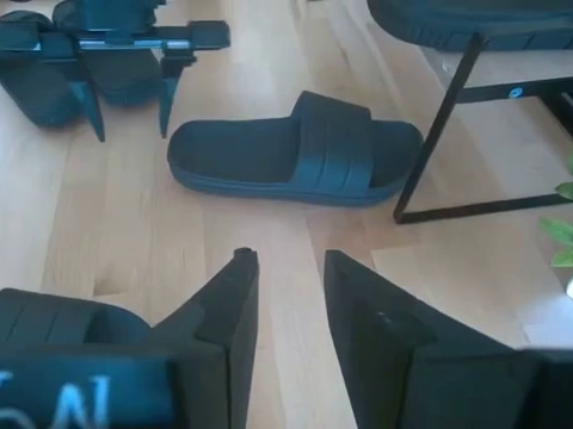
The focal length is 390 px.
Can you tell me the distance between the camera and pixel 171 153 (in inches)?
14.24

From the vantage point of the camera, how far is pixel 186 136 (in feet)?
1.22

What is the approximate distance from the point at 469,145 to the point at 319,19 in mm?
275

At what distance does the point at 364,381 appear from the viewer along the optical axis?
79 mm

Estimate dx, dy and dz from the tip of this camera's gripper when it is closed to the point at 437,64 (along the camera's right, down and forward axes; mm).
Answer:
(94, -113, 144)

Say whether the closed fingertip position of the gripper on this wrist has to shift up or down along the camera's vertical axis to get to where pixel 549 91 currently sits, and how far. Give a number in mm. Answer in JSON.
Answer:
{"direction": "up", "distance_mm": 94}

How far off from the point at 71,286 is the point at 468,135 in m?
0.41

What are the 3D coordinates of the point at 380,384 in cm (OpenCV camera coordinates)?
(1.7, 3.1, 7.3)

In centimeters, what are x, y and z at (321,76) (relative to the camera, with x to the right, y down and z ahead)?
(4.1, -16.6, 47.2)

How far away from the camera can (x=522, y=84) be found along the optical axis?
242mm

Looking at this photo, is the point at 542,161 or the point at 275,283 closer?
the point at 275,283

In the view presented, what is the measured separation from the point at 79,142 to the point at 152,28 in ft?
0.53

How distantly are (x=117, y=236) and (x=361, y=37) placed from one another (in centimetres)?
39.8

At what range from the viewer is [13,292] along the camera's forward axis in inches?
9.80

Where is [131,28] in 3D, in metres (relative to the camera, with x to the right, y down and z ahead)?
(-0.126, -0.152, 0.304)

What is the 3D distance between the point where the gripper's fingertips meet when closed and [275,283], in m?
0.21

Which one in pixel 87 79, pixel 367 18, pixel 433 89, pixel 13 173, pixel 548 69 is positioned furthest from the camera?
pixel 367 18

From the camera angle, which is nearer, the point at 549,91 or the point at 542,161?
the point at 549,91

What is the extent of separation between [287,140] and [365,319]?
0.31 m

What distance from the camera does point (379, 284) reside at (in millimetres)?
86

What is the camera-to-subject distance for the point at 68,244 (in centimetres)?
32.9

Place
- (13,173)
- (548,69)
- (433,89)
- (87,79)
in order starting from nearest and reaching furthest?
(548,69) < (87,79) < (13,173) < (433,89)

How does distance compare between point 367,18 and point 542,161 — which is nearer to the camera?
point 542,161

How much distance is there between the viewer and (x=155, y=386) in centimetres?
3.5

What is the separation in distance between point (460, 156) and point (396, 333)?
38.5cm

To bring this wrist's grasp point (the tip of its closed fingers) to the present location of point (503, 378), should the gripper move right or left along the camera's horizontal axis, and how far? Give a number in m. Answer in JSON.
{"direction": "right", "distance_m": 0.022}

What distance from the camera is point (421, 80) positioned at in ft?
1.55
